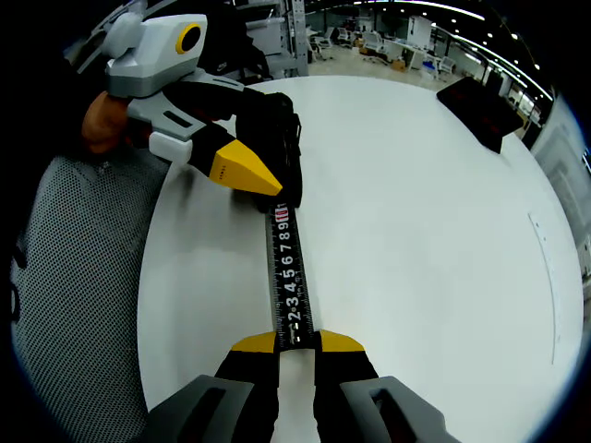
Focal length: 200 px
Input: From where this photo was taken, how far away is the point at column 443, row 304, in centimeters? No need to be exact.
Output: 12 cm.
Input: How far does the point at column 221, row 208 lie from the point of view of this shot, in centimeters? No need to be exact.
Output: 18 cm.
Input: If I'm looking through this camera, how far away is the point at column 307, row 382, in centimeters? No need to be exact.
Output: 11 cm.
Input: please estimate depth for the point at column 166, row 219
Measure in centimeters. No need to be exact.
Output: 18 cm.
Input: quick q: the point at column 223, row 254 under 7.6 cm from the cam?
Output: No.
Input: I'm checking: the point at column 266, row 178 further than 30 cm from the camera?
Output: No.
